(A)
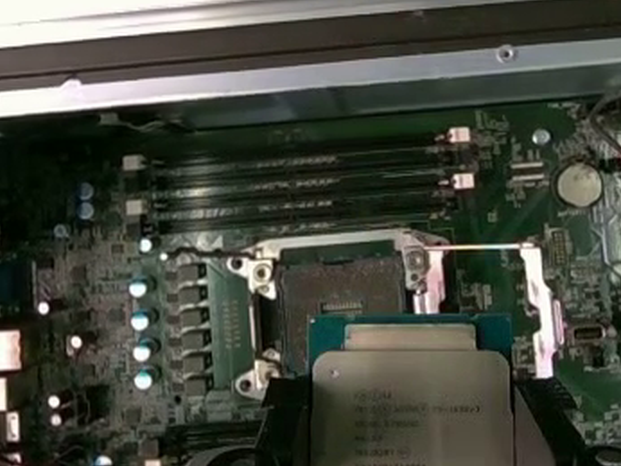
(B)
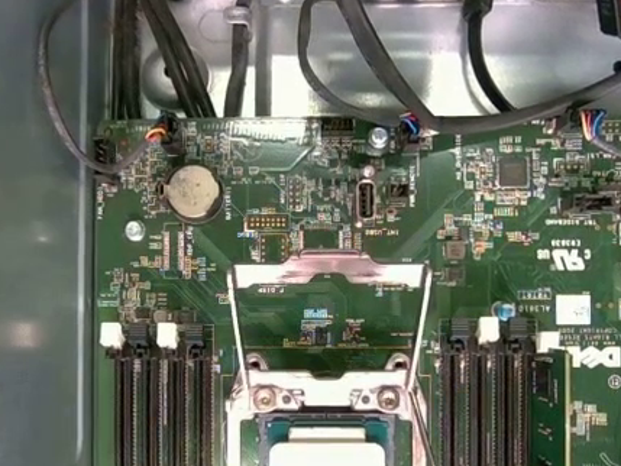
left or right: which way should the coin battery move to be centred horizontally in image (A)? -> Left
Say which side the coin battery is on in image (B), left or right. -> Left
